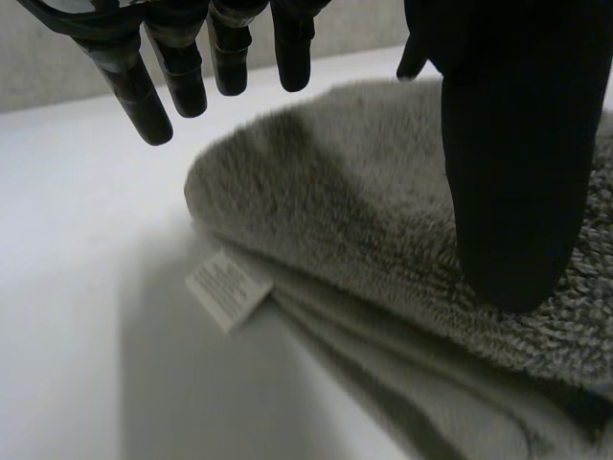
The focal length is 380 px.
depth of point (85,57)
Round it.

That's 24in.

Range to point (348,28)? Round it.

Maybe 30in.

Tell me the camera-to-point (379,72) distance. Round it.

Approximately 27in.

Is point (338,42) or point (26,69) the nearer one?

Point (26,69) sits closer.

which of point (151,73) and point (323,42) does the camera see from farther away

Point (323,42), I'd say.

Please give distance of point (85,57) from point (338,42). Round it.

I'd say 18in.

